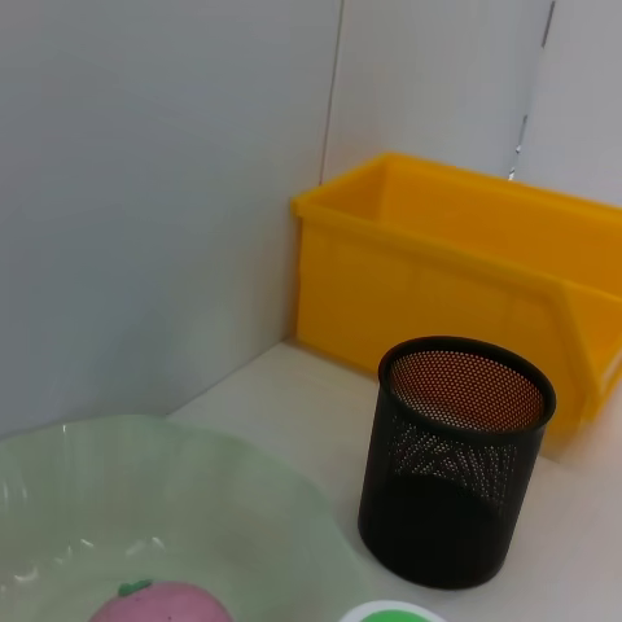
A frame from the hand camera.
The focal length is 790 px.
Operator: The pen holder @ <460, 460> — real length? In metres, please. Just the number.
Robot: 0.13
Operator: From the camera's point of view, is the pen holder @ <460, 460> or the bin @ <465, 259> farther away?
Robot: bin
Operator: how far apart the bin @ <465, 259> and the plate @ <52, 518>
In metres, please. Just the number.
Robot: 0.28
